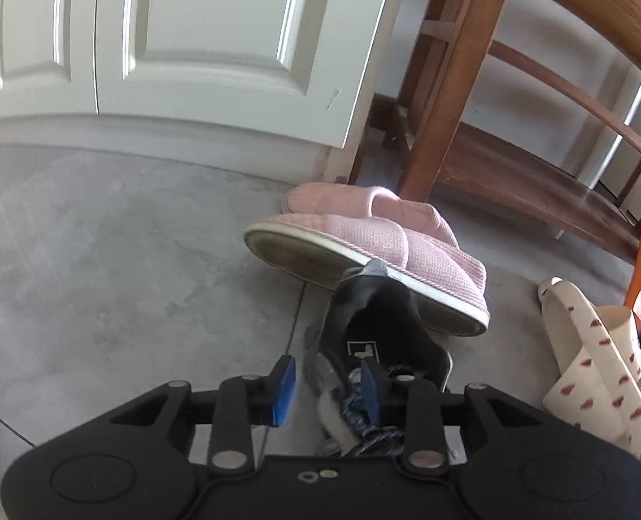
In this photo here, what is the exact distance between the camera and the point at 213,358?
239 millimetres

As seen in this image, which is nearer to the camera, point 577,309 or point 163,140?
point 577,309

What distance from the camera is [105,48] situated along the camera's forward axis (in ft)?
0.96

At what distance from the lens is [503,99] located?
22.48 inches

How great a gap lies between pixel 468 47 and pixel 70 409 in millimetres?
454

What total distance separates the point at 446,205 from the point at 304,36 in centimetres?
28.2

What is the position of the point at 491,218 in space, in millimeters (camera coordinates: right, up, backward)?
(245, 63, -432)

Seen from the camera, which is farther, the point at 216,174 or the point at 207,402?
the point at 216,174

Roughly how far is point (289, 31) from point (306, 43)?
2.2 centimetres

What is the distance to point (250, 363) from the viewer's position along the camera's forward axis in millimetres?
243

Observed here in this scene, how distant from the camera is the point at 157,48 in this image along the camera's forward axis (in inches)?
11.54

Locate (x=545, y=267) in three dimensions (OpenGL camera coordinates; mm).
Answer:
(313, -4, -389)

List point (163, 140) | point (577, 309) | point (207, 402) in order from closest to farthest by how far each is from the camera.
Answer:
1. point (207, 402)
2. point (577, 309)
3. point (163, 140)

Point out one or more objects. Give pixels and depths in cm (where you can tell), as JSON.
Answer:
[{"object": "wooden shoe rack", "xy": [515, 181]}, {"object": "tilted pink slipper", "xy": [372, 242]}, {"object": "cream heart-print slippers", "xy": [596, 358], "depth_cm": 22.2}]

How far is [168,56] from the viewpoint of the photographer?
300 millimetres

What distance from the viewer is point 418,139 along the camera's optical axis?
0.33 metres

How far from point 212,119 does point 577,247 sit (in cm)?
59.0

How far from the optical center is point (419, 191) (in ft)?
1.18
